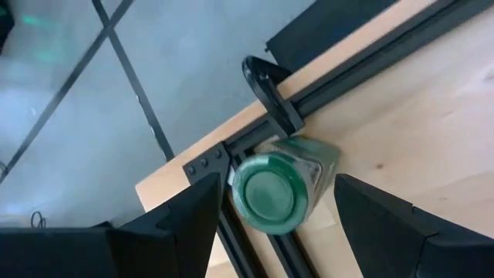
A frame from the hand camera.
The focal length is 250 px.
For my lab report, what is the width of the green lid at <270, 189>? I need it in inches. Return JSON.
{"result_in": 1.6}
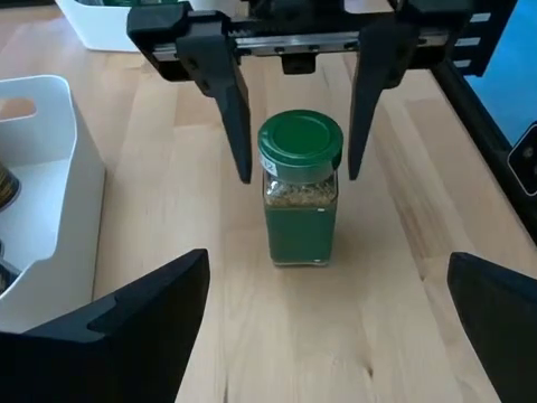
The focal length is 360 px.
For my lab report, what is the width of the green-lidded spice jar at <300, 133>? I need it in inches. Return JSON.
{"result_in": 1.6}
